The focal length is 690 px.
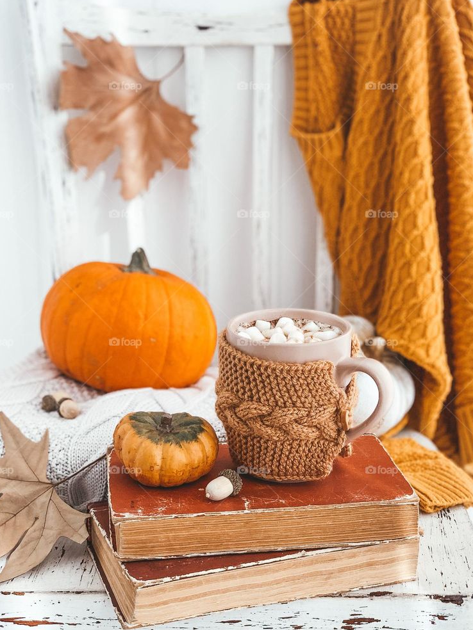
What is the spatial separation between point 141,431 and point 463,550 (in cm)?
29

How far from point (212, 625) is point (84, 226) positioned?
2.43ft

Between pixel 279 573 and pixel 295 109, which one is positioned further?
pixel 295 109

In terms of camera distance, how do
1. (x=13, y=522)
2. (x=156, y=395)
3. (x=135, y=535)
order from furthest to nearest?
(x=156, y=395)
(x=13, y=522)
(x=135, y=535)

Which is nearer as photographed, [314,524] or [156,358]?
[314,524]

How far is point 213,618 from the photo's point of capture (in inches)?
19.6

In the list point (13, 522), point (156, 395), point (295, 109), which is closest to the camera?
point (13, 522)

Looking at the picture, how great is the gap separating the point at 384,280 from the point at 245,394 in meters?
0.52

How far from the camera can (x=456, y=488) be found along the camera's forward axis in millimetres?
653

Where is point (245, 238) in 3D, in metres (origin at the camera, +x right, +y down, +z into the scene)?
(0.01, -0.12, 1.11)

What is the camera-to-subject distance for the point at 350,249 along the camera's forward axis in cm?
99

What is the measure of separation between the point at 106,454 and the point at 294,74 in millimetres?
650

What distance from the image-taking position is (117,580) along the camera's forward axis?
0.50m

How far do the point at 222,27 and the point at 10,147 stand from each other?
388mm

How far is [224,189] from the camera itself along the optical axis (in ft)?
3.56

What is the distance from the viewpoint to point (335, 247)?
1037 mm

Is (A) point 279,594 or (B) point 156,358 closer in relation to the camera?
(A) point 279,594

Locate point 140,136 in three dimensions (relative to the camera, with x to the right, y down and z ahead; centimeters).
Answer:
(-15, -27, 105)

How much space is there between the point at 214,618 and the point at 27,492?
20 cm

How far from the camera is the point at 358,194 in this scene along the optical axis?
0.96 metres

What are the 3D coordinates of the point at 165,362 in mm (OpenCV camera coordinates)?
(-88, 58, 854)

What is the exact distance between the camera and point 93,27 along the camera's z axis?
1.00 meters

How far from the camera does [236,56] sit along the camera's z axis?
1.03 metres
